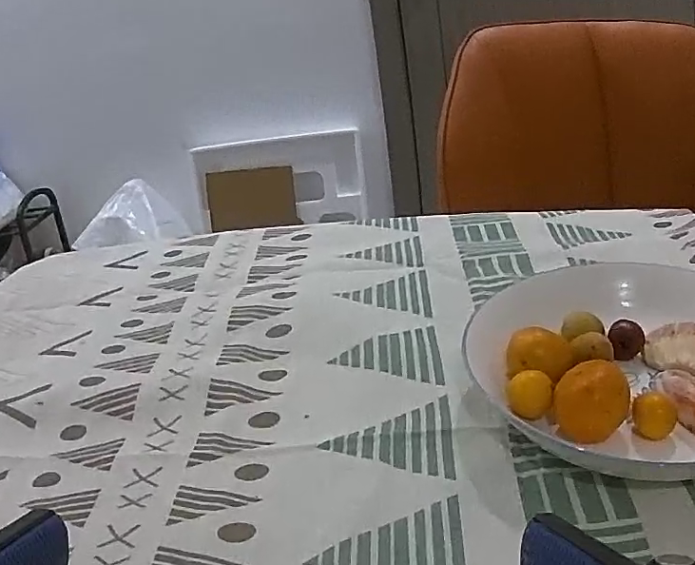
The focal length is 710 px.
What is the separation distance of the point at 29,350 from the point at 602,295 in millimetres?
433

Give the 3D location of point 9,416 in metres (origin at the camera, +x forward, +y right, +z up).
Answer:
(0.436, -0.229, -0.088)

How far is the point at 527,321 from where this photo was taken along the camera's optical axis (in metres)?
0.433

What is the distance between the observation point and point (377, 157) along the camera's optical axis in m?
1.893

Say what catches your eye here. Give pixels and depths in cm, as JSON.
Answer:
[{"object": "orange chair", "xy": [613, 119], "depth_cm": 87.8}]

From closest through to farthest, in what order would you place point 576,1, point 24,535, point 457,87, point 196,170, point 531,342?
1. point 24,535
2. point 531,342
3. point 457,87
4. point 576,1
5. point 196,170

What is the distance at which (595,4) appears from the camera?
1.644m

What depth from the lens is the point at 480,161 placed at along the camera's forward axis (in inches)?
32.53

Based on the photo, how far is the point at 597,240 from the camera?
1.942ft

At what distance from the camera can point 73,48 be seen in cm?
183.8

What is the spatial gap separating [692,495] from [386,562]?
156mm

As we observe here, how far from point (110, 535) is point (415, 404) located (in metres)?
0.186

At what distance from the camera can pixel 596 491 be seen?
0.326m

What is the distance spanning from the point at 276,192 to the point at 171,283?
1.317 metres

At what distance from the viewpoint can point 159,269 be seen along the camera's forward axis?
0.651 meters

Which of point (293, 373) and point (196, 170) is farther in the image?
point (196, 170)

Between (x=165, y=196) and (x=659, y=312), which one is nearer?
(x=659, y=312)

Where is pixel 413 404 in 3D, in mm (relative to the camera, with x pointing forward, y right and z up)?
(407, 38, -70)
